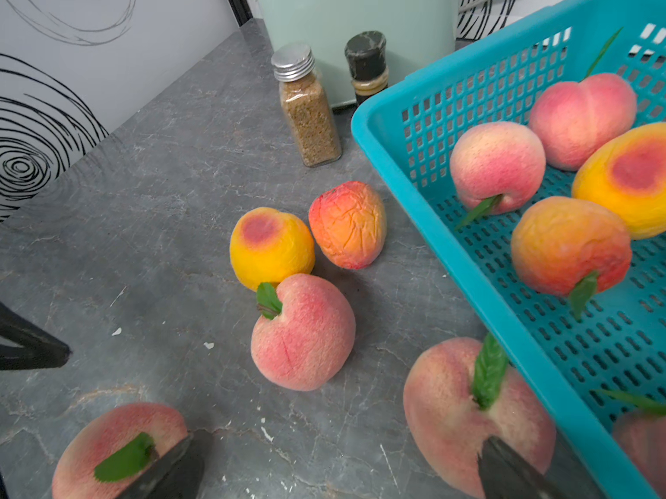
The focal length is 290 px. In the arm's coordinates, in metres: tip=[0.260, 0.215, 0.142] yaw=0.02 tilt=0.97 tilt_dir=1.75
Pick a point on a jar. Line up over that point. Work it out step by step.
Jar: pixel (310, 114)
Going straight down, the gripper lands at: (386, 419)
Offset right in the picture ≈ -0.058 m
Offset up in the picture ≈ 0.270 m
Picture right, in the arm's axes = (cos(yaw), sin(yaw)) = (cos(0.02), sin(0.02)) = (1.000, 0.020)
Picture up, in the arm's axes = (-sin(yaw), cos(yaw)) = (-0.020, 1.000)
Move = offset right × picture right + offset up × picture up = -0.058 × (1.000, 0.020) + 0.270 × (-0.020, 1.000) = (-0.063, 0.269) m
Target = tip + move = (0.260, 0.215) + (-0.063, 0.269) = (0.197, 0.484) m
Length of the move = √((-0.063)² + 0.269²) = 0.276 m
Lined up before moving (within 0.02 m)? 0.276 ≥ 0.02, so no
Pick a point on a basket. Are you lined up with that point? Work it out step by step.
Basket: pixel (474, 60)
Going straight down, the gripper lands at: (386, 419)
Offset right in the picture ≈ 0.097 m
Offset up in the picture ≈ 0.244 m
Picture right, in the arm's axes = (cos(yaw), sin(yaw)) = (cos(0.02), sin(0.02)) = (1.000, 0.020)
Picture up, in the arm's axes = (-sin(yaw), cos(yaw)) = (-0.020, 1.000)
Move = offset right × picture right + offset up × picture up = 0.097 × (1.000, 0.020) + 0.244 × (-0.020, 1.000) = (0.092, 0.246) m
Target = tip + move = (0.260, 0.215) + (0.092, 0.246) = (0.352, 0.461) m
Length of the move = √(0.092² + 0.246²) = 0.263 m
Lined up (within 0.02 m)? 0.263 ≥ 0.02, so no
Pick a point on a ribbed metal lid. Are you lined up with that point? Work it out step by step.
Ribbed metal lid: pixel (293, 61)
Going straight down, the gripper lands at: (386, 419)
Offset right in the picture ≈ -0.059 m
Offset up in the picture ≈ 0.282 m
Picture right, in the arm's axes = (cos(yaw), sin(yaw)) = (cos(0.02), sin(0.02)) = (1.000, 0.020)
Picture up, in the arm's axes = (-sin(yaw), cos(yaw)) = (-0.020, 1.000)
Move = offset right × picture right + offset up × picture up = -0.059 × (1.000, 0.020) + 0.282 × (-0.020, 1.000) = (-0.065, 0.281) m
Target = tip + move = (0.260, 0.215) + (-0.065, 0.281) = (0.195, 0.496) m
Length of the move = √((-0.065)² + 0.281²) = 0.288 m
Lined up (within 0.02 m)? 0.288 ≥ 0.02, so no
